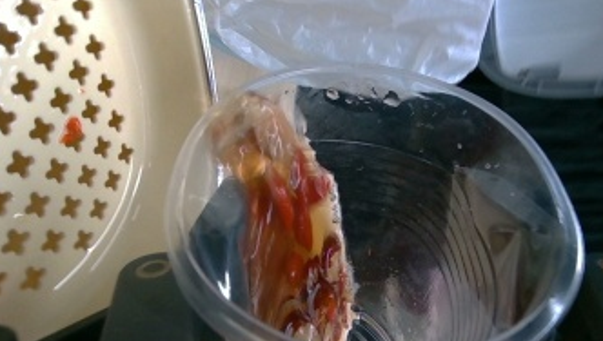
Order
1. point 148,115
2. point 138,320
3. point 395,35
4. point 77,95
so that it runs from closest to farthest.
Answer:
point 138,320 < point 77,95 < point 148,115 < point 395,35

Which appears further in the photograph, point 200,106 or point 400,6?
point 400,6

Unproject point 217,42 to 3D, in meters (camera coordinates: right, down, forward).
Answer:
(-0.059, -0.091, 0.284)

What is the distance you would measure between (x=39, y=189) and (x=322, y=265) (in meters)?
0.083

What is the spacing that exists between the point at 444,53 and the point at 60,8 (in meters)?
0.218

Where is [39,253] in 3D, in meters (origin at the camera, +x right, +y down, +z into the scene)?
(-0.075, 0.024, 0.118)

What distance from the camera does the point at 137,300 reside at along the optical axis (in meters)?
0.069

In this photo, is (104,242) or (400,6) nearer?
(104,242)

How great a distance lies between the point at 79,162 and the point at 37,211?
0.020 metres

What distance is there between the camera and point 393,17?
0.226m

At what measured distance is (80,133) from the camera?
12.9 cm

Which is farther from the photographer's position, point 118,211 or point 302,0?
point 302,0

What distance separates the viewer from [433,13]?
0.222 m

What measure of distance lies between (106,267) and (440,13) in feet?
0.685

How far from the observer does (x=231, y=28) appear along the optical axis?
0.263 metres

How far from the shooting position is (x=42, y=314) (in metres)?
0.118

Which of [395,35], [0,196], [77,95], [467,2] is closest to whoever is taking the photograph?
[0,196]

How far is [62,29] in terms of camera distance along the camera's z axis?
0.396 ft

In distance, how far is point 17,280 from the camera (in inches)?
4.41

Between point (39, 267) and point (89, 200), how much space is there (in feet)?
0.082

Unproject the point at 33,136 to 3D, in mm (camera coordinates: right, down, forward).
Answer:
(-74, -9, 114)

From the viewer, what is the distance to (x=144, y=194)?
0.499 ft
